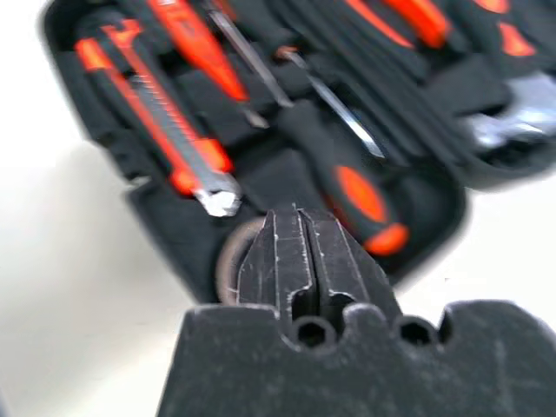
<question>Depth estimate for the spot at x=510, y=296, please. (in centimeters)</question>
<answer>roughly 17.2 cm</answer>
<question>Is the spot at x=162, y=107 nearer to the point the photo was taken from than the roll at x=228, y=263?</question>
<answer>nope</answer>
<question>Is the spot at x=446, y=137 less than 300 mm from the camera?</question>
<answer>yep</answer>
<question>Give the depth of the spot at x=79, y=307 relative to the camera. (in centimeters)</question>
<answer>roughly 17.2 cm</answer>
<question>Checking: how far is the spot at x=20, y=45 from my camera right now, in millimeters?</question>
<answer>roughly 225 mm</answer>
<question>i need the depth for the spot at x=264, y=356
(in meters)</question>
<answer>roughly 0.046 m</answer>
